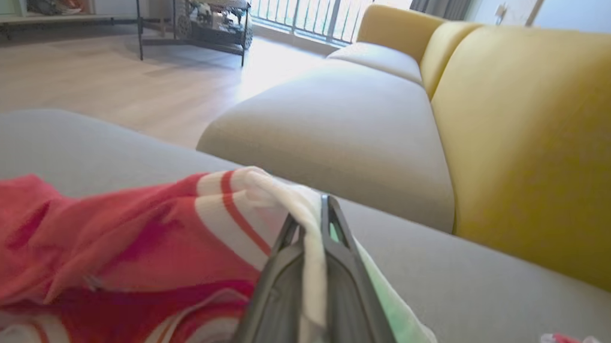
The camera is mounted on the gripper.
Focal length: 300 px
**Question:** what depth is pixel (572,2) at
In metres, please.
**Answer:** The camera is 1.04 m from pixel (572,2).

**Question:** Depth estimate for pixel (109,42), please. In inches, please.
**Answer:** Maybe 86 in.

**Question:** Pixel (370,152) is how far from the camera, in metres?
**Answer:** Roughly 0.64 m.

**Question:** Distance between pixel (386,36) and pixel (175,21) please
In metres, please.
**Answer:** Around 1.84 m.

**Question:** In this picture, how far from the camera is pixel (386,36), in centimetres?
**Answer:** It's 247 cm away.

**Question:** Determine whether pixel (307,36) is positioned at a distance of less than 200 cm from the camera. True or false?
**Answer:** false

